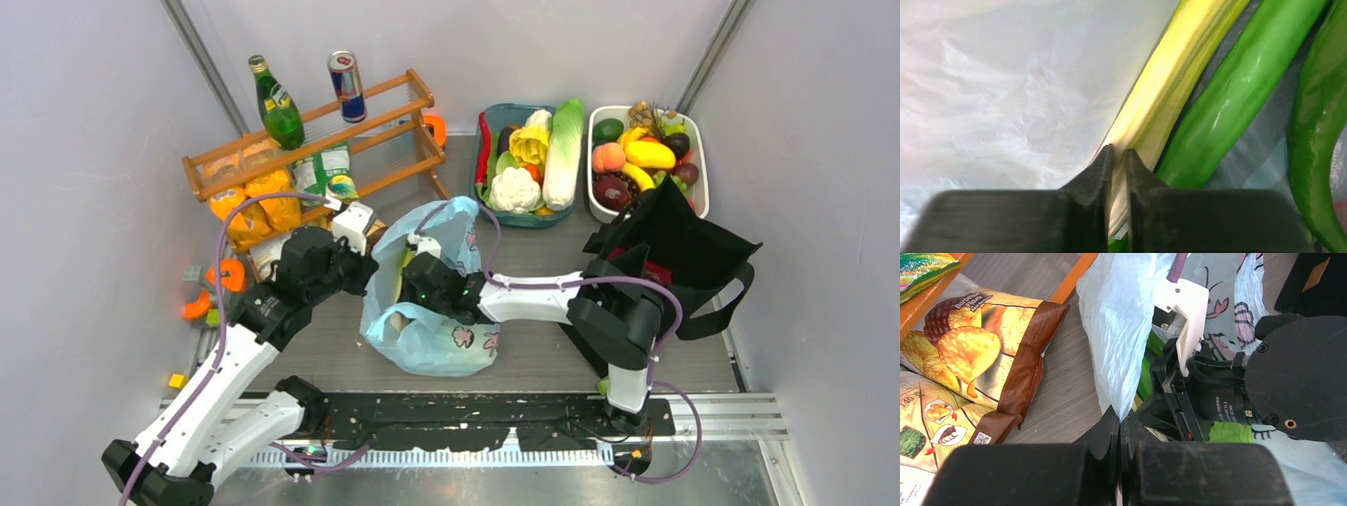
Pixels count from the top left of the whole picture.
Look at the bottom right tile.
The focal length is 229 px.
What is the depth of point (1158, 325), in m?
0.18
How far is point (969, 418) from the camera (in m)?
0.26
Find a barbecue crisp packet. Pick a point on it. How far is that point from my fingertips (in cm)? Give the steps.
Where the fingertips would meet: pixel (1118, 408), depth: about 14.9 cm
Barbecue crisp packet: pixel (980, 353), depth: about 26.6 cm
Forward = object depth - fingertip depth = 26.6 - 14.9 = 11.7 cm
Right of the fingertips: about -16.6 cm
Down from the fingertips: about -5.0 cm
Distance = sqrt(forward^2 + right^2 + down^2) = sqrt(11.7^2 + (-16.6)^2 + (-5.0)^2) = 20.9 cm
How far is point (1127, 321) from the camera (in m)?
0.13
